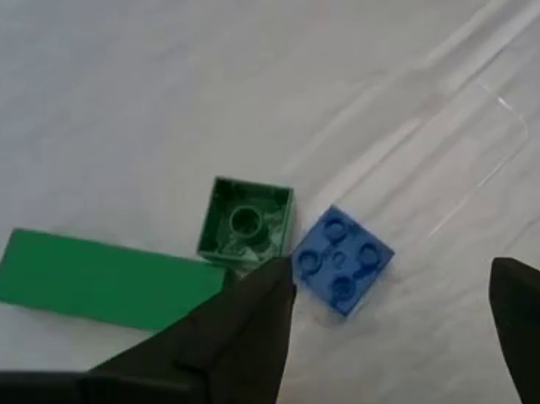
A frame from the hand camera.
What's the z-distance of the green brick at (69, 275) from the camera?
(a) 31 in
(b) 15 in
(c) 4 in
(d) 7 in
(d) 7 in
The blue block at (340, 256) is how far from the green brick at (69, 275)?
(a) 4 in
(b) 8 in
(a) 4 in
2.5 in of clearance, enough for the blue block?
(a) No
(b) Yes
(b) Yes
